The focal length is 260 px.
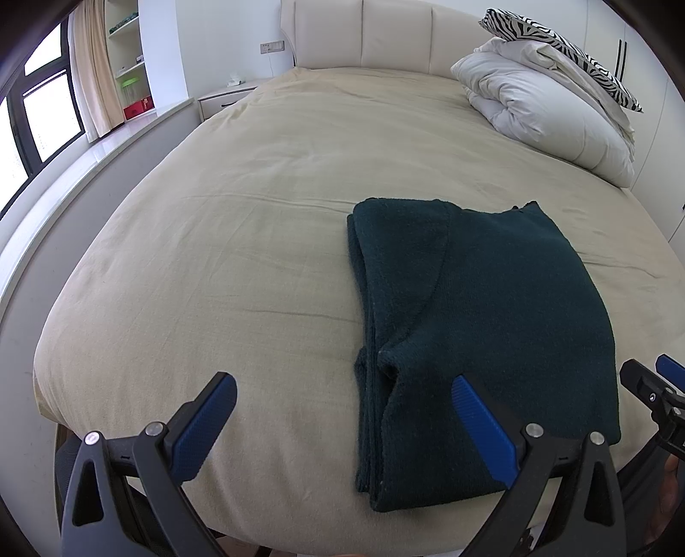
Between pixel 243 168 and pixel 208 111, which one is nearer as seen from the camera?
pixel 243 168

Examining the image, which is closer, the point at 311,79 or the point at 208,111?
the point at 311,79

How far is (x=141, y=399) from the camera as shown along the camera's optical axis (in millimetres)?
162

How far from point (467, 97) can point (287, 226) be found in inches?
43.59

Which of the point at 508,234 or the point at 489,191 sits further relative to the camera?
the point at 489,191

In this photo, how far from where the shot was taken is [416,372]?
151mm

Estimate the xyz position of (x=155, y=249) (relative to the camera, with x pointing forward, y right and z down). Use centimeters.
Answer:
(25.5, -22.4, -5.7)

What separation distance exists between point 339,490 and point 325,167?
14.94 inches

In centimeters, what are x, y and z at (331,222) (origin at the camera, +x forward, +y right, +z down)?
(27.8, -1.1, -8.1)

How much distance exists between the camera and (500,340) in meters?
0.168

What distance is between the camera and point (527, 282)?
7.60 inches

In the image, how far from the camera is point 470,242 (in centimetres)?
21.8

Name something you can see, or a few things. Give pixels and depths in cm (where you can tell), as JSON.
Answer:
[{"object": "beige bed sheet", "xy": [240, 239], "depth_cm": 25.5}, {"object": "headboard", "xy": [364, 34]}, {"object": "nightstand", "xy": [226, 97], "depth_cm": 125.3}, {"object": "zebra-print pillow", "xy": [561, 46]}, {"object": "window", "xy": [38, 112]}, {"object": "folded white duvet", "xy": [544, 112]}]

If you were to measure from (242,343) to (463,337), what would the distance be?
0.543 ft

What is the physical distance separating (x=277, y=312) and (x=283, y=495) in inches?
5.58

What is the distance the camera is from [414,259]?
206mm

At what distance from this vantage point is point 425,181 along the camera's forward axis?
1.123 feet

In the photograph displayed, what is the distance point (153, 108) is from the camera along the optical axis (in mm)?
1267
